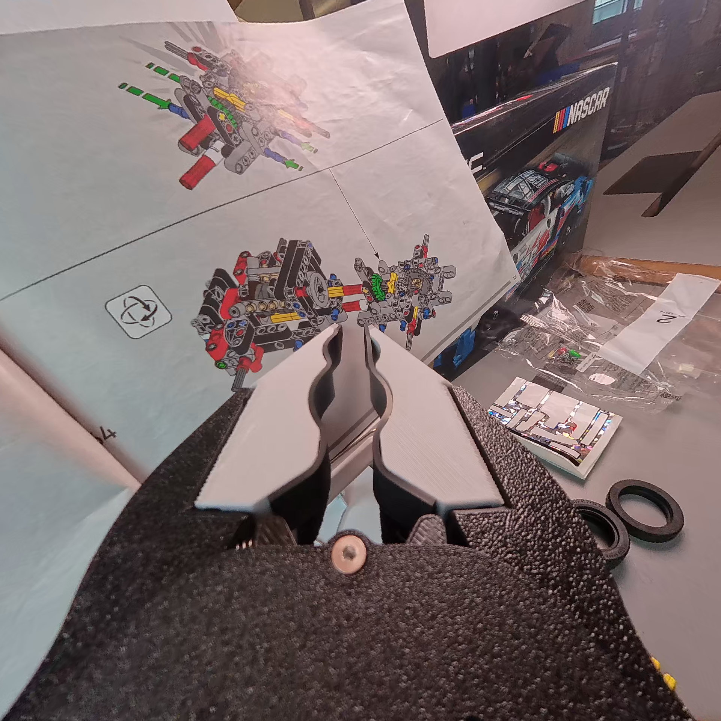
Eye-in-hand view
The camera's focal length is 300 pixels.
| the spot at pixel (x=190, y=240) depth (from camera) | 12.1 cm |
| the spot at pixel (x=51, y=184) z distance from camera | 10.2 cm |
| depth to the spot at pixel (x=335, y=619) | 4.4 cm |
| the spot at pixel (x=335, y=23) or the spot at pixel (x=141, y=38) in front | the spot at pixel (x=141, y=38) |
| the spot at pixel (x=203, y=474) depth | 6.9 cm |
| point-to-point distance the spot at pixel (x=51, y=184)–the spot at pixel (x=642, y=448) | 42.0 cm |
